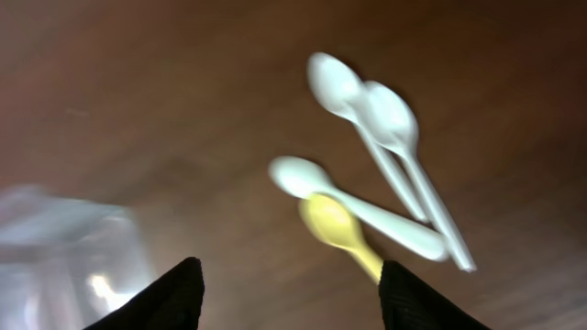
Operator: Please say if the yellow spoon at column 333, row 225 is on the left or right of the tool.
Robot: My answer: right.
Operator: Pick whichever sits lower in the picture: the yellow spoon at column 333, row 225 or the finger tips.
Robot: The finger tips are lower in the picture.
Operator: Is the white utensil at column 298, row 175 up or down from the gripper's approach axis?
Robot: Move the gripper down.
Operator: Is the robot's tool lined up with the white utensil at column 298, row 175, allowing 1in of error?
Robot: No.
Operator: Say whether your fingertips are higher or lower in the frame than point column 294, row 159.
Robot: In the frame, the fingertips appear lower than point column 294, row 159.
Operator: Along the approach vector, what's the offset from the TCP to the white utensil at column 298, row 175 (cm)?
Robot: About 17.4cm.
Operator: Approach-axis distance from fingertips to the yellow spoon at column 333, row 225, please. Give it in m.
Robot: 0.141m ahead.
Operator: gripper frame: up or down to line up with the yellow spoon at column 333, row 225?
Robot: Shift down.
